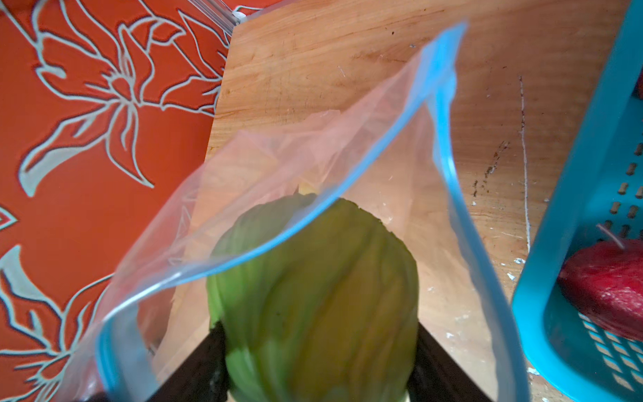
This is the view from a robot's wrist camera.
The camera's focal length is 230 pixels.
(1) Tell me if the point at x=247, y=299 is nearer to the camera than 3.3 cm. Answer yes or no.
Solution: No
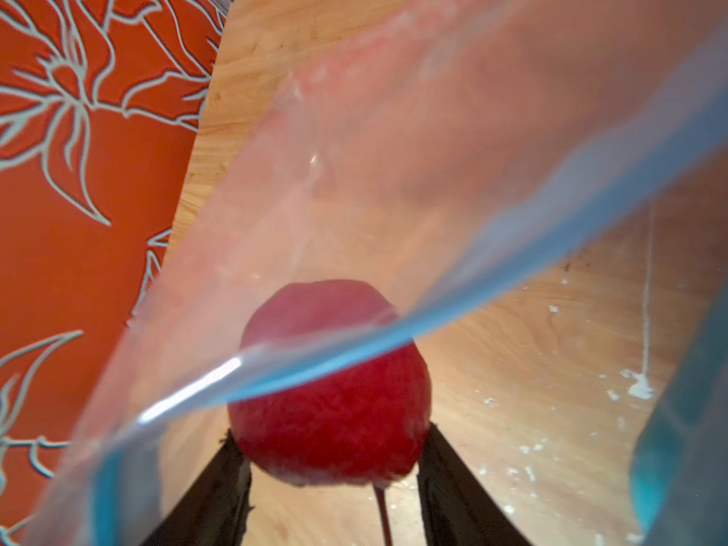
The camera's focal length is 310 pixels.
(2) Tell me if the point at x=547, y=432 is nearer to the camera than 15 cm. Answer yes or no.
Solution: No
